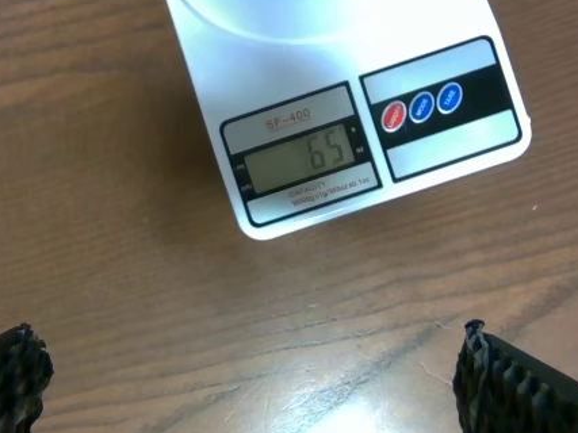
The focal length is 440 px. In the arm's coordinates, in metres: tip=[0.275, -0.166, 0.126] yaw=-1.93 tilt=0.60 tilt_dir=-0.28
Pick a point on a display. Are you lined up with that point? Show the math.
Display: at (314, 154)
Where the gripper would land if it went straight down: (264, 306)
Offset right in the image ≈ 0.024 m
Offset up in the image ≈ 0.075 m
Image right, in the arm's axes = (cos(yaw), sin(yaw)) = (cos(-1.93), sin(-1.93)) = (-0.352, -0.936)
Image up, in the arm's axes = (-sin(yaw), cos(yaw)) = (0.936, -0.352)
Move = offset right × image right + offset up × image up = 0.024 × (-0.352, -0.936) + 0.075 × (0.936, -0.352) = (0.062, -0.049) m
New position = tip + move = (0.275, -0.166) + (0.062, -0.049) = (0.337, -0.215) m
Distance to move = √(0.062² + (-0.049)²) = 0.079 m
Lined up (within 0.02 m)? 0.079 ≥ 0.02, so no
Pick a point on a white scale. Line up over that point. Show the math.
White scale: at (348, 57)
Where the gripper would land if it went straight down: (264, 306)
Offset right in the image ≈ 0.041 m
Offset up in the image ≈ 0.123 m
Image right, in the arm's axes = (cos(yaw), sin(yaw)) = (cos(-1.93), sin(-1.93)) = (-0.352, -0.936)
Image up, in the arm's axes = (-sin(yaw), cos(yaw)) = (0.936, -0.352)
Move = offset right × image right + offset up × image up = 0.041 × (-0.352, -0.936) + 0.123 × (0.936, -0.352) = (0.101, -0.082) m
New position = tip + move = (0.275, -0.166) + (0.101, -0.082) = (0.376, -0.248) m
Distance to move = √(0.101² + (-0.082)²) = 0.130 m
Lined up to begin with (within 0.02 m)? 0.130 ≥ 0.02, so no
